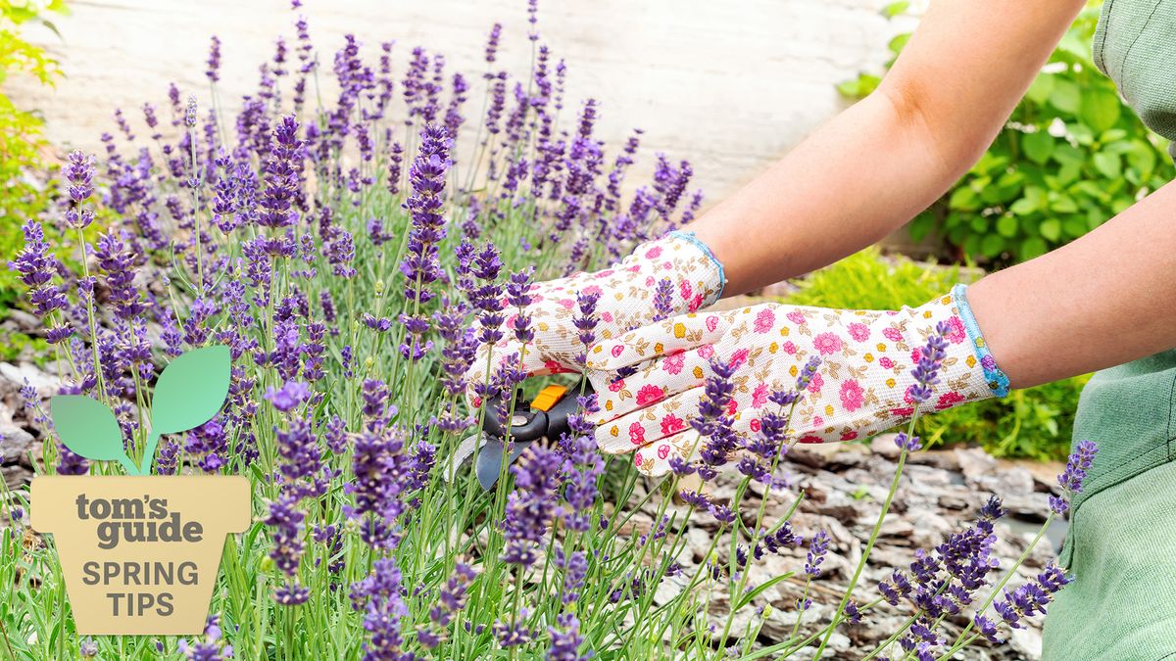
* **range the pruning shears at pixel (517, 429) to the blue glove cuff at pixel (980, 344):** 0.276 metres.
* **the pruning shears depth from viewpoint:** 0.930 metres.
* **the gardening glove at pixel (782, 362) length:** 0.231 metres.
